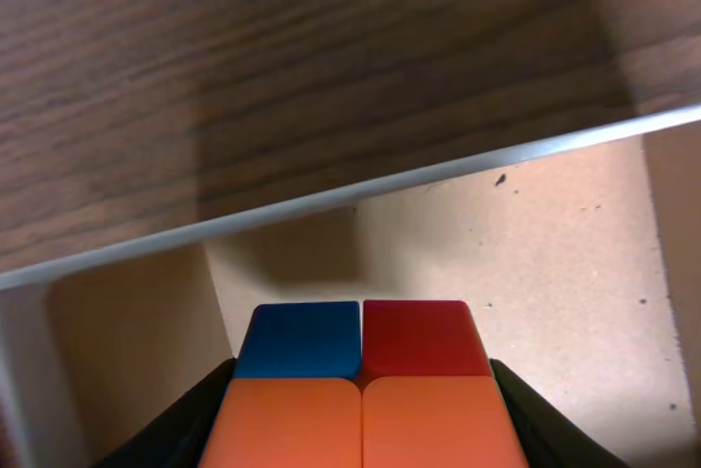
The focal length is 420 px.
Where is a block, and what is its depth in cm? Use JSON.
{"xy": [303, 342], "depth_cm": 8.3}
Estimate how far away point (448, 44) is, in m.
0.164
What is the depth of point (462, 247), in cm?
16.9
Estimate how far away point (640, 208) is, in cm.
17.1
